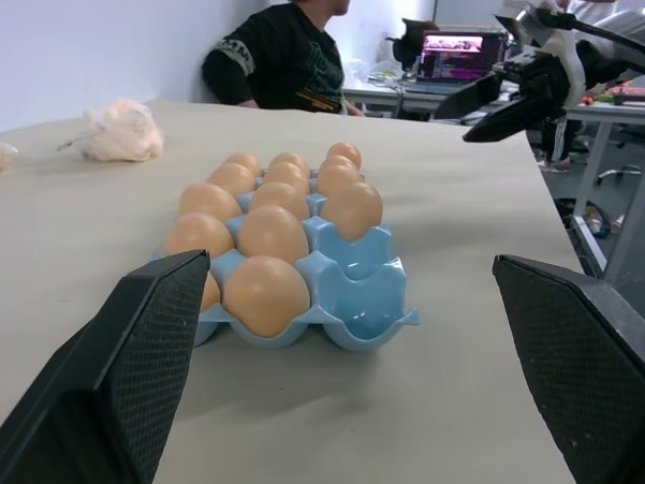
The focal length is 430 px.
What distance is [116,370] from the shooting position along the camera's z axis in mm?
60

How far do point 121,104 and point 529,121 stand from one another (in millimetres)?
447

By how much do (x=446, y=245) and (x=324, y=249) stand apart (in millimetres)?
128

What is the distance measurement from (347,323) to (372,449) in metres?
0.065

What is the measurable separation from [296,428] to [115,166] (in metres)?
0.436

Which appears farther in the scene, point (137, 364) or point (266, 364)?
point (266, 364)

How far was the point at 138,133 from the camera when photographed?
498 mm

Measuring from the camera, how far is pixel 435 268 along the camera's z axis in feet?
0.980

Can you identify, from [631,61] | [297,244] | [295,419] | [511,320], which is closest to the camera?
[511,320]

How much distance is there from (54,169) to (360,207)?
0.405m

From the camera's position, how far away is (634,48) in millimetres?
331

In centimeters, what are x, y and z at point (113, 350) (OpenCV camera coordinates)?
(-3.1, 1.6, 6.1)

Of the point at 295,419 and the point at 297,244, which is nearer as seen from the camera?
the point at 295,419

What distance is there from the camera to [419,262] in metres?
0.309

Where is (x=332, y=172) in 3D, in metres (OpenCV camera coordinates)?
(0.007, -0.053, 0.322)

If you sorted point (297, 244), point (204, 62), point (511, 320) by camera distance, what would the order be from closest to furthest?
point (511, 320) < point (297, 244) < point (204, 62)

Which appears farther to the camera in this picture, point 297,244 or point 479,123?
point 479,123

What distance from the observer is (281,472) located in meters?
0.154

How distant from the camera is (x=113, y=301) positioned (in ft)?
0.234

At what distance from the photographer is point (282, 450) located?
16.4 centimetres

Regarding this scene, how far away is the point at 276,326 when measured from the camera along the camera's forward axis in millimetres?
192

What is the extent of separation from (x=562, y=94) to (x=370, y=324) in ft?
0.936

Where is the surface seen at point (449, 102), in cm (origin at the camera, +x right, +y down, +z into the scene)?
(13.3, -14.7, 44.3)
